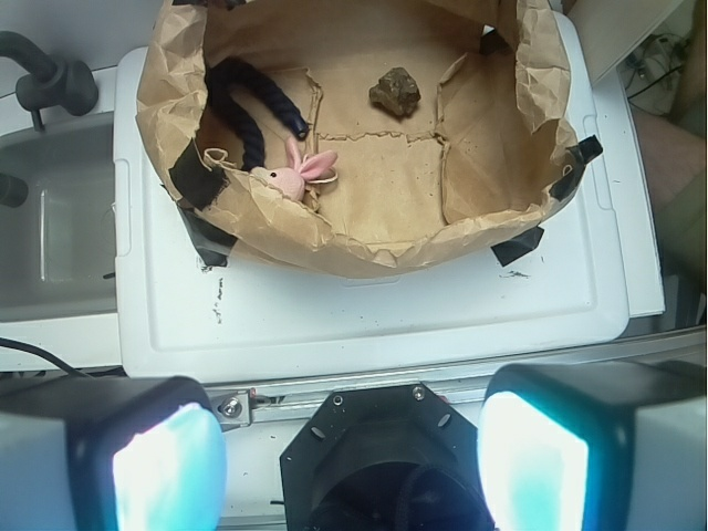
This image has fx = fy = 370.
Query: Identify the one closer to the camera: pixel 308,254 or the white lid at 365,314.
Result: Looking at pixel 308,254 and the white lid at 365,314, what sits nearer the lens is pixel 308,254.
